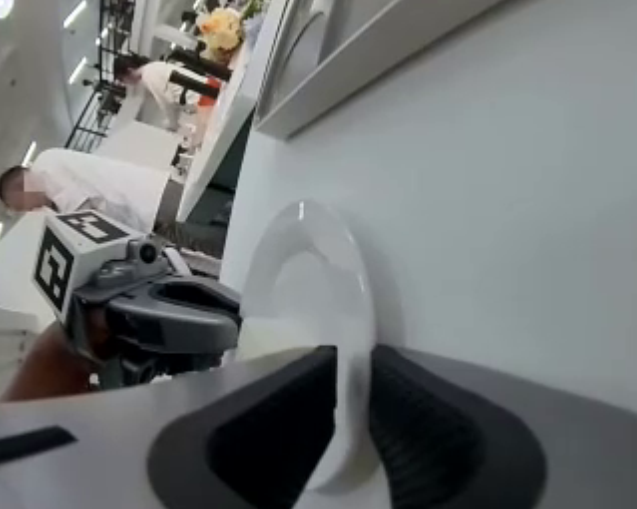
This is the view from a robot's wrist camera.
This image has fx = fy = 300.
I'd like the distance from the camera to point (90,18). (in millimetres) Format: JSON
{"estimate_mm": 3820}
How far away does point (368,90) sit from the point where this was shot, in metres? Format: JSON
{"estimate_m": 0.153}
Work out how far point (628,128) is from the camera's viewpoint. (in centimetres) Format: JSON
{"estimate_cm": 4.8}
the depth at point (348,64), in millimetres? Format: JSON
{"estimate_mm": 136}
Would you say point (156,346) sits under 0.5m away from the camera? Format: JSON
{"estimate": true}
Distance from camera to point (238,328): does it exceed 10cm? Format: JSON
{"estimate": true}
